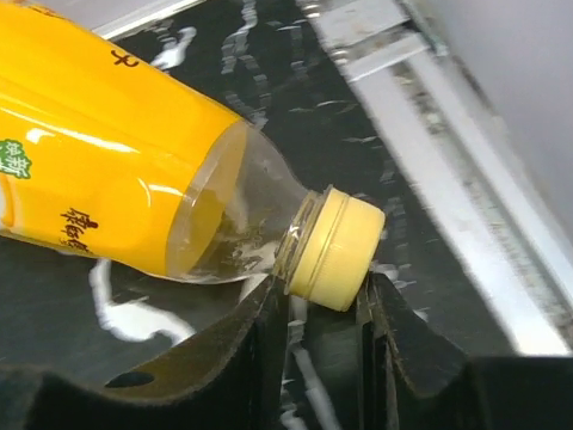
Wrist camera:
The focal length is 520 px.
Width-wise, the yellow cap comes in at 0.7 inches.
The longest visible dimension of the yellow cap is 1.1 inches.
